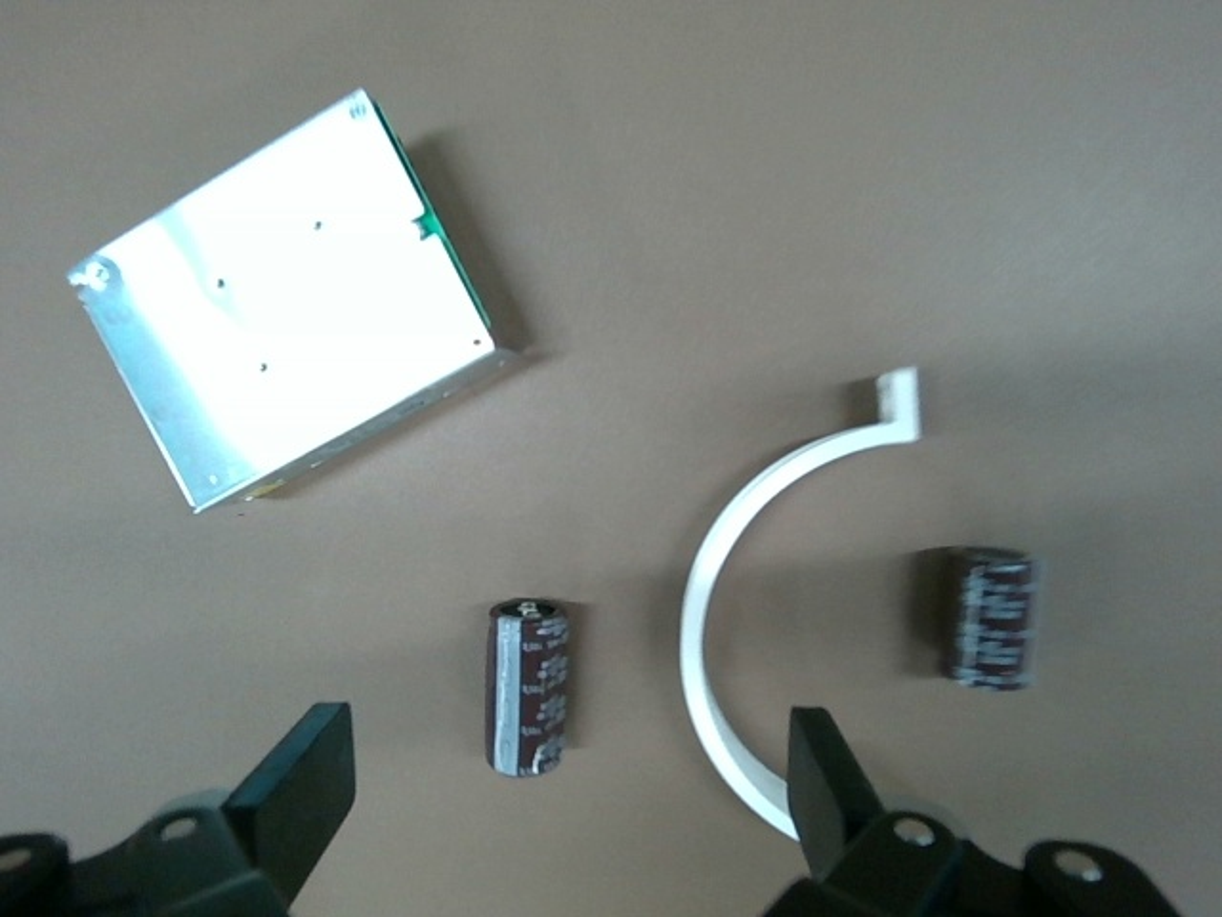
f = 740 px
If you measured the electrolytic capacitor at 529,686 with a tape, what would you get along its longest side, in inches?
Roughly 2.6 inches at its longest.
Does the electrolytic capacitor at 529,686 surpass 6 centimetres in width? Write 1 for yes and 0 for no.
0
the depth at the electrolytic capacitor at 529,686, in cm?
Maybe 27.5 centimetres.
